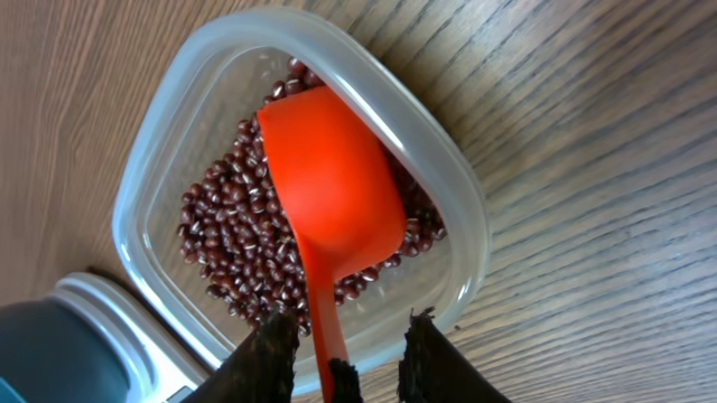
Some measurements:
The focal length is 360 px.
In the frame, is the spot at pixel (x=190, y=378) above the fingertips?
No.
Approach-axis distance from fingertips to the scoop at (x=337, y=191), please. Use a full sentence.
Along the gripper's pointing direction, the scoop at (x=337, y=191) lies ahead of the fingertips by 3.3 centimeters.
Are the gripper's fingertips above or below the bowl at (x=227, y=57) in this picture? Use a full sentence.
The gripper's fingertips appear below the bowl at (x=227, y=57) in the picture.
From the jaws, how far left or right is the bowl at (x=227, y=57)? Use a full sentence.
The lateral move that lines the hand up with the bowl at (x=227, y=57) is 3.8 centimeters left.
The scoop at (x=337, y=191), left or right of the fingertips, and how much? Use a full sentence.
The lateral offset of the scoop at (x=337, y=191) from the gripper fingertips is 0.6 centimeters left.
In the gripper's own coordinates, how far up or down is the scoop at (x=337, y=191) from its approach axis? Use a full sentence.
The TCP, moving up or down in gripper coordinates to center on the scoop at (x=337, y=191), needs to go 2.6 centimeters up.
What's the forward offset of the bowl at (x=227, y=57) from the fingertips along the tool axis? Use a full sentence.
The gripper's remaining advance to be level with the bowl at (x=227, y=57) is 4.5 centimeters.
